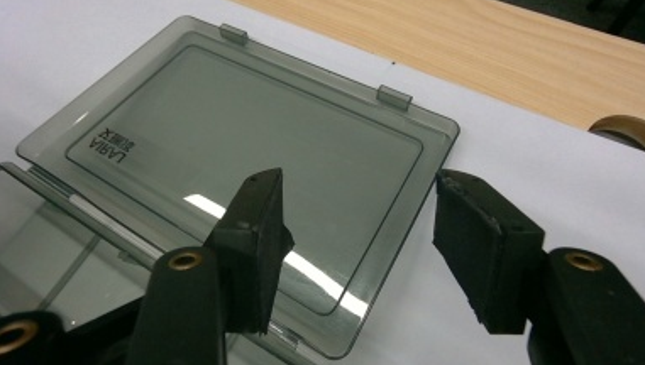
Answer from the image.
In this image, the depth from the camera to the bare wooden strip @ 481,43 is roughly 10.0 in.
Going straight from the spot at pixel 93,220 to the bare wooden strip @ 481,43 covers 10.2 in.
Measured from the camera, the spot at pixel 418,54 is 10.1 in away.
